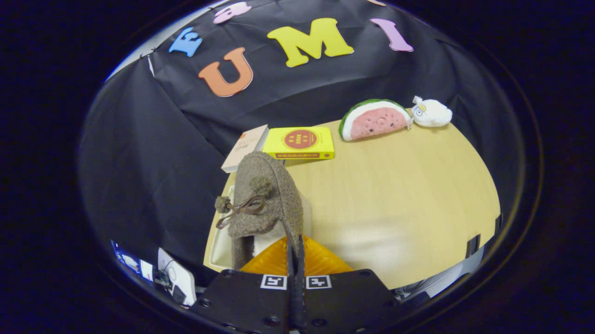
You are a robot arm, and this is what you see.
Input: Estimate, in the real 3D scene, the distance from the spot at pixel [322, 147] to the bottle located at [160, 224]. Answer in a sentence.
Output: I can't see the bottle here.
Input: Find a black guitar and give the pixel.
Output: I don't see a black guitar.
Input: Compared to the spot at pixel [393, 220], how much farther from the lens is the spot at pixel [358, 118]? Answer in a sentence.
Output: How much farther the spot at pixel [358, 118] is than the spot at pixel [393, 220] from the camera: 18.7 cm.
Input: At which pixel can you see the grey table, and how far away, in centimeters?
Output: No grey table in view, so I can't say.
Input: Give a pixel on a beige book, and its distance along the optical axis in centimeters.
Output: [245, 147], 61.9 cm
Input: The spot at pixel [283, 108] to the spot at pixel [334, 88], how far? Answer in a sentence.
Output: The segment joining the spot at pixel [283, 108] and the spot at pixel [334, 88] has a length of 31.9 cm.
Input: At what distance from the camera does the yellow book appear? Answer in a sentence.
Output: The z-distance from the camera to the yellow book is 56.7 cm.
